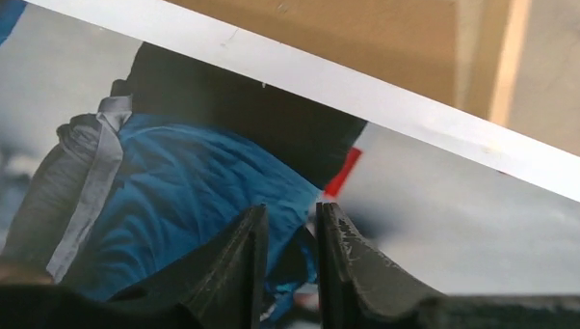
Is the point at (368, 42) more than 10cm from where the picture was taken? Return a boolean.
true

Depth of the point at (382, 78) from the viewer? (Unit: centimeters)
approximately 22.0cm

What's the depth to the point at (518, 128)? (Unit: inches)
approximately 10.6in

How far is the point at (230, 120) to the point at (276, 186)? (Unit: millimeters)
approximately 32mm

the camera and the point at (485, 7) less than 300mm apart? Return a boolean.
true

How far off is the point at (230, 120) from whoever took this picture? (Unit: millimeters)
approximately 167mm

